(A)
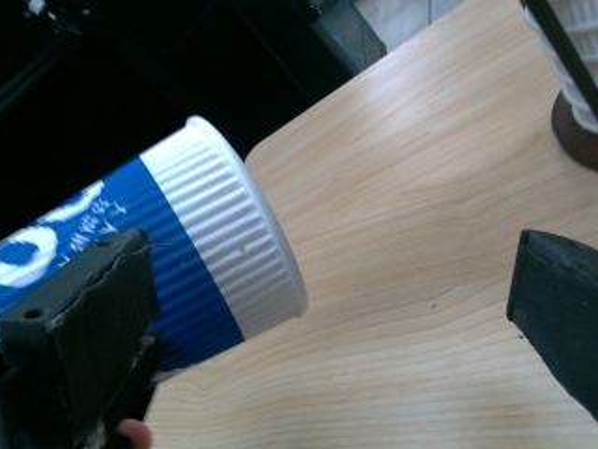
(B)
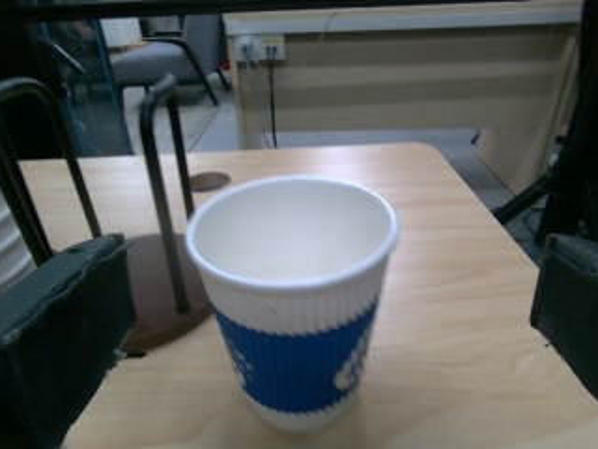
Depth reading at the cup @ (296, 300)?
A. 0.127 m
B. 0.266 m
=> A
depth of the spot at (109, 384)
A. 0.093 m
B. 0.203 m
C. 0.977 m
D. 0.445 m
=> B
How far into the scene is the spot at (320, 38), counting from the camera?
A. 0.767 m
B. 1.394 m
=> B
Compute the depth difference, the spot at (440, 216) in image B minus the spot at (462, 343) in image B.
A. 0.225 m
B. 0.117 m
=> B
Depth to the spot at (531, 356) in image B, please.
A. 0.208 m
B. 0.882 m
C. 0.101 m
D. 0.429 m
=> A
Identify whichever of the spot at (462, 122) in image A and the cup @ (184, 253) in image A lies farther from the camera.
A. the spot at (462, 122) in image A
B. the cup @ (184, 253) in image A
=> A
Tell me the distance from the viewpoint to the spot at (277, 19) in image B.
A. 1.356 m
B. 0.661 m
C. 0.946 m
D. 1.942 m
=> A
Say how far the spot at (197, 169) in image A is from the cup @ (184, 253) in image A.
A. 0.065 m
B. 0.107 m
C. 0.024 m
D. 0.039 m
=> C
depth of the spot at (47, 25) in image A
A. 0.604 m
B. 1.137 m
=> B
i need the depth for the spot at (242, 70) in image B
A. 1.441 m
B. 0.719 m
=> A
